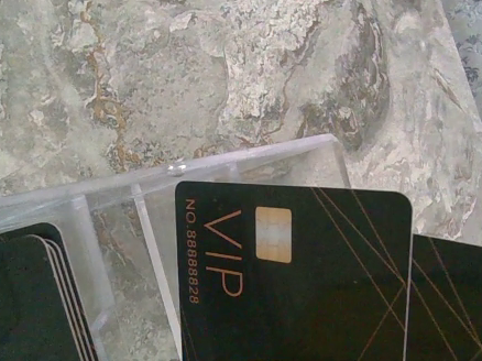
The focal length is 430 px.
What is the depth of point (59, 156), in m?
0.127
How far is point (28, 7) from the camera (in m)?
0.126
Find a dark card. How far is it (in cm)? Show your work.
Location: (294, 272)
Edges: (285, 360), (295, 187)
Span in the image = √((295 − 285)² + (360 − 187)²) = 173 px
True span ≈ 3.5 cm
Distance from the camera = focal length × true span / span in the image = 430 × 3.5 / 173 = 8.7 cm
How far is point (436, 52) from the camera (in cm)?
34.3
